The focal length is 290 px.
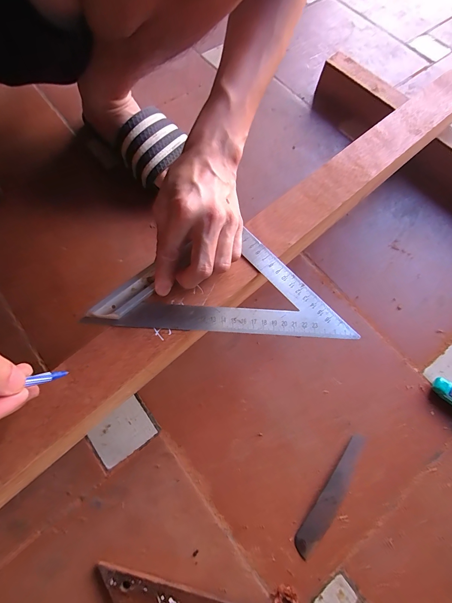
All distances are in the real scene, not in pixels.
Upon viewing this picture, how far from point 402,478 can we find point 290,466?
12.9cm

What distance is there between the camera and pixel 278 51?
292mm

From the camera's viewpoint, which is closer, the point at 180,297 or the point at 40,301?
the point at 180,297

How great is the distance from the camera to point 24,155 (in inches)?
19.20

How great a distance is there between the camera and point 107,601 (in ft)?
0.945

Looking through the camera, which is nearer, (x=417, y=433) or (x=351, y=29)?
(x=417, y=433)

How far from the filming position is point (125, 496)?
1.052 feet

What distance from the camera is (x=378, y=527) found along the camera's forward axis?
12.50 inches

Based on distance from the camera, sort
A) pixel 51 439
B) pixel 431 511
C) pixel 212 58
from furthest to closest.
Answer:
pixel 212 58 → pixel 431 511 → pixel 51 439

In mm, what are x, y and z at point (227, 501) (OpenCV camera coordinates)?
(2, 223, 323)

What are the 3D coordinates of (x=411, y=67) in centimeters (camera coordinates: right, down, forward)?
(37.5, -47.3, 58.4)

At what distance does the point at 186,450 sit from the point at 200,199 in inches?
10.97

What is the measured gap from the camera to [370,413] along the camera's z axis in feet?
1.178

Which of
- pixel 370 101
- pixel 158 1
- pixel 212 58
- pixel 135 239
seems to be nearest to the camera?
pixel 158 1

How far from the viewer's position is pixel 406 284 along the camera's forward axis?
0.420 metres

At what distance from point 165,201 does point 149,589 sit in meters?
0.382

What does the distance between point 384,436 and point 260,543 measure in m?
0.186

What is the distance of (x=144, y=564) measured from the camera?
0.973 feet

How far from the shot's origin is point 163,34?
24.6 cm

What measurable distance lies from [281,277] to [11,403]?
0.246m

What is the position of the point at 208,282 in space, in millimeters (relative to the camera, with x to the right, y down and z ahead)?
(-18, -20, 299)

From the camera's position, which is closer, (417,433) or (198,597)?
(198,597)

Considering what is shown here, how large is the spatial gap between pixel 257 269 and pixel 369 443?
0.819 feet
